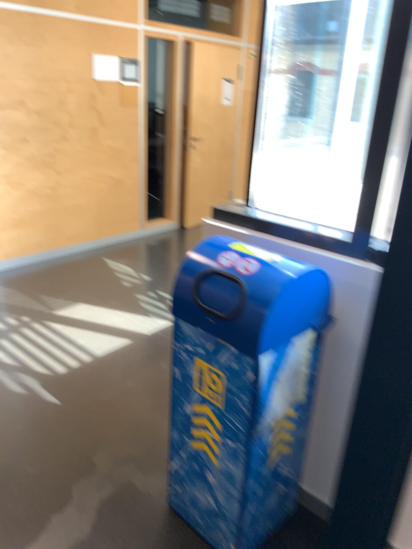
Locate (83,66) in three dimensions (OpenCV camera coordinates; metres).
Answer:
(-1.08, -1.79, 4.04)

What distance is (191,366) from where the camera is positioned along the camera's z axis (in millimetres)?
1500

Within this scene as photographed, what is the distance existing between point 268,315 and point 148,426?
4.17 feet

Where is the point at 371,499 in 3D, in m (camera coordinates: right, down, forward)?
(0.46, 0.63, 1.25)

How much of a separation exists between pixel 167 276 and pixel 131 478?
2269mm

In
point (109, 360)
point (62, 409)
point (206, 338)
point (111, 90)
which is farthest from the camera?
point (111, 90)

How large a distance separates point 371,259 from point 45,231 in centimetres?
346

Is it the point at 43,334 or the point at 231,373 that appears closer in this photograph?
the point at 231,373

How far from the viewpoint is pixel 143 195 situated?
4938 millimetres

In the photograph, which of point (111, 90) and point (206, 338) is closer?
point (206, 338)

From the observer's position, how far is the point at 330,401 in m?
1.61

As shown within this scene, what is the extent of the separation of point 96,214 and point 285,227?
3.27 metres

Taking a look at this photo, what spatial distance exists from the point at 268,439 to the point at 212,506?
1.23 feet

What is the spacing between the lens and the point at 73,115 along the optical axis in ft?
13.4

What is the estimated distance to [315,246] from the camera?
1.55 m

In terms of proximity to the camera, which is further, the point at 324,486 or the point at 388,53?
the point at 324,486

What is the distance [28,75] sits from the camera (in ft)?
12.1

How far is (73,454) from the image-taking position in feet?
6.70

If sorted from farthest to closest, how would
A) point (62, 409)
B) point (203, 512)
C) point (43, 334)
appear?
point (43, 334) > point (62, 409) > point (203, 512)

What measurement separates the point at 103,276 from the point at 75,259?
0.48m

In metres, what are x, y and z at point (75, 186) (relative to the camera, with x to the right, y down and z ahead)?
(-1.23, -0.77, 4.30)

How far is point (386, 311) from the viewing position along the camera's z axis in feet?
3.72

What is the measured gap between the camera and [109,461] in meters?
2.02
